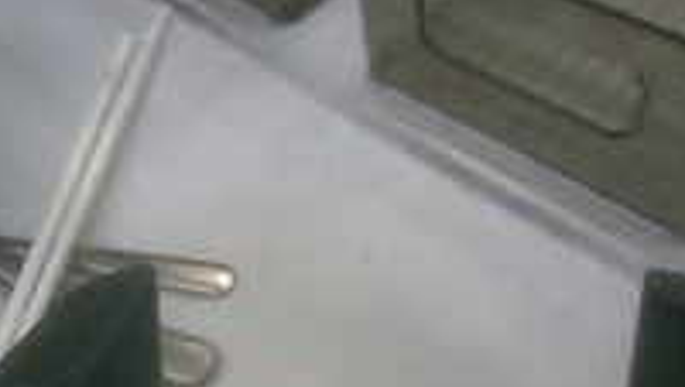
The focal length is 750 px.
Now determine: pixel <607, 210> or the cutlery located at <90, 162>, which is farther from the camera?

the cutlery located at <90, 162>

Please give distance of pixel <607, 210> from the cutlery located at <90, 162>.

20.1 centimeters

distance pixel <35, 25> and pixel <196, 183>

14.2 centimeters

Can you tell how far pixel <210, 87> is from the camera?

32.7 centimeters

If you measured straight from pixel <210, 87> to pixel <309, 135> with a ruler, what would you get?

5.5 centimeters

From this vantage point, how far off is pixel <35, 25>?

36.9 centimeters

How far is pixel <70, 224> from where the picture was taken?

28.2 centimeters

